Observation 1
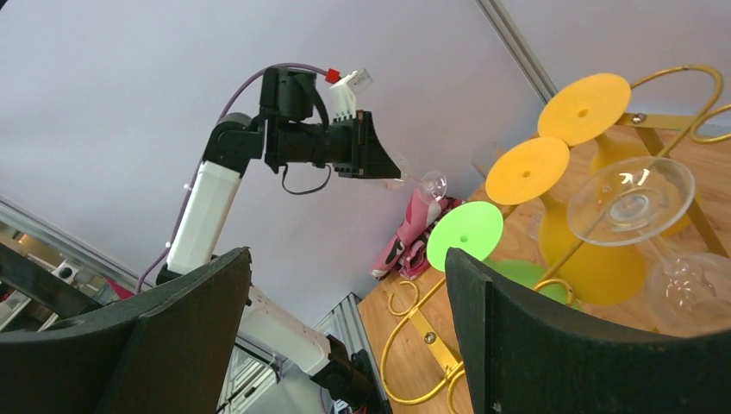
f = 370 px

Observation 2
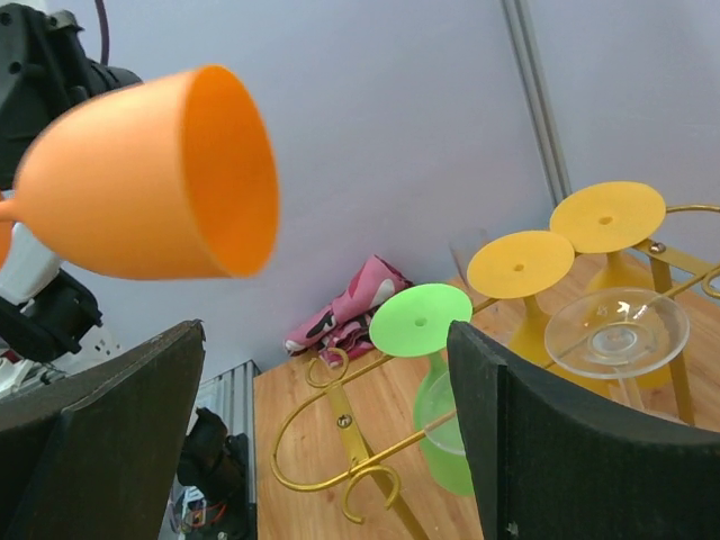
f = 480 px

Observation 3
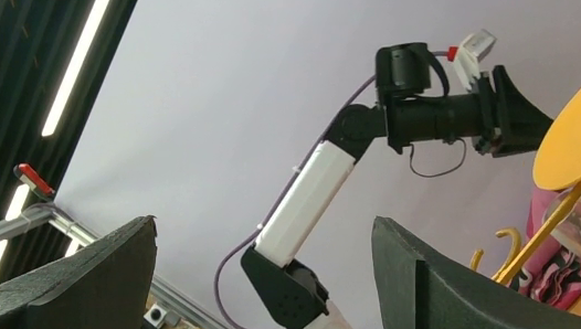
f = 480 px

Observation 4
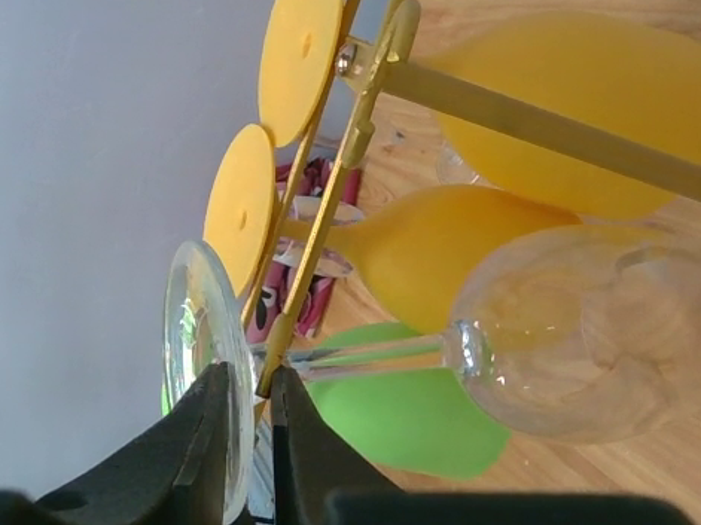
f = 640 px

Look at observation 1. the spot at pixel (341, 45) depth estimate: 78.8 centimetres.
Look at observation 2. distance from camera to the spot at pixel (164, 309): 92.8 centimetres.
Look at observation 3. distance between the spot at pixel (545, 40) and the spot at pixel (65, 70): 263.2 centimetres.
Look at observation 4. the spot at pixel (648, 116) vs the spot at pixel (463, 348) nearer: The spot at pixel (463, 348).
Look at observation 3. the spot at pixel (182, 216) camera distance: 102.0 centimetres.
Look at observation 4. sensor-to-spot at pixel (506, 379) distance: 21.9 centimetres.
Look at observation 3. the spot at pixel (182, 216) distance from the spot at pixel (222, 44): 37.3 centimetres.
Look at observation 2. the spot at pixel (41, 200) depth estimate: 17.8 centimetres.
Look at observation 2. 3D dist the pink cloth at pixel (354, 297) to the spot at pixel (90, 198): 73.8 centimetres.
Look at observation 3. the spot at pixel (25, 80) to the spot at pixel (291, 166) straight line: 214.3 centimetres.
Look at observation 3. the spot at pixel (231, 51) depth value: 91.7 centimetres.
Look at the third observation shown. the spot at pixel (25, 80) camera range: 248.9 centimetres.
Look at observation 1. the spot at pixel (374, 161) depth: 56.2 centimetres.
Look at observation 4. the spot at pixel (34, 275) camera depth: 78.1 centimetres.
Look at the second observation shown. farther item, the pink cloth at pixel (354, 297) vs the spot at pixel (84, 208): The pink cloth at pixel (354, 297).
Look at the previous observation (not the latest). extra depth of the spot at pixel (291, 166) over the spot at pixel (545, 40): 14.6 centimetres.
